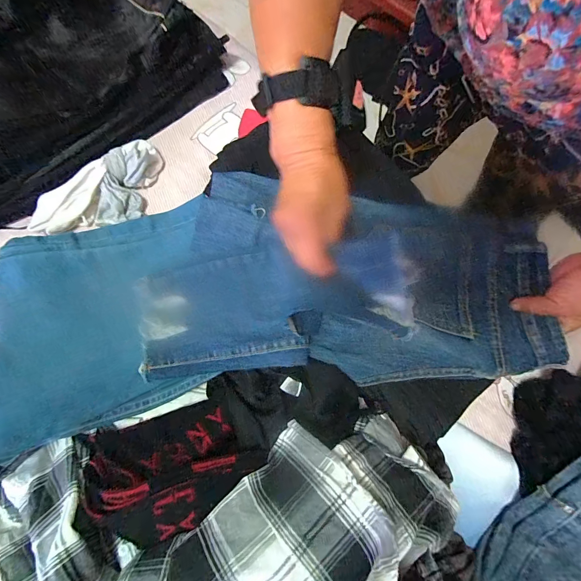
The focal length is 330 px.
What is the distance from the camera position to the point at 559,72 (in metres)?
0.213

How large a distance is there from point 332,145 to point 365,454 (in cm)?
29.3

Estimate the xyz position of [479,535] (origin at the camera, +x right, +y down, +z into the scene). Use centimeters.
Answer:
(22.2, 28.8, 38.1)

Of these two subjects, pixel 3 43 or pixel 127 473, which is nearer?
pixel 127 473

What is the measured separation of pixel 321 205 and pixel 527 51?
171 mm

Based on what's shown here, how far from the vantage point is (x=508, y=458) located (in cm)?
41.2

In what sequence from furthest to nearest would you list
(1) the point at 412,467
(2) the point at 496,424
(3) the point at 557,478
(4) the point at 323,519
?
(2) the point at 496,424, (3) the point at 557,478, (1) the point at 412,467, (4) the point at 323,519

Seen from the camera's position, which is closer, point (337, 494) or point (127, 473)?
point (337, 494)

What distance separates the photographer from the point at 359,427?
0.345 m

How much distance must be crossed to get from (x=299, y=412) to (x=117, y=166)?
0.423 m

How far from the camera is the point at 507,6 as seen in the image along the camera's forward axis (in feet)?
0.654

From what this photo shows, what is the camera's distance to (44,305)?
0.411 m

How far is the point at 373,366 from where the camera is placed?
1.287 feet

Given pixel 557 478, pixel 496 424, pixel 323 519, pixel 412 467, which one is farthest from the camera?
pixel 496 424

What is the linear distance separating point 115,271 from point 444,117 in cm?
52.9

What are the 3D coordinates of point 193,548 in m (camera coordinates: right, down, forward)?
(-0.078, 0.208, 0.262)

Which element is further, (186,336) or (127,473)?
(186,336)

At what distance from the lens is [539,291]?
0.425m

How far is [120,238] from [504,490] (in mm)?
586

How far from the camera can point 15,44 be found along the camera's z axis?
1.589ft

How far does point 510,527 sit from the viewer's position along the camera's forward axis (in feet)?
1.230

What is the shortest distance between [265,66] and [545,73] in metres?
0.206

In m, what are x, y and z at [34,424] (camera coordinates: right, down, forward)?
(-0.268, 0.141, 0.340)
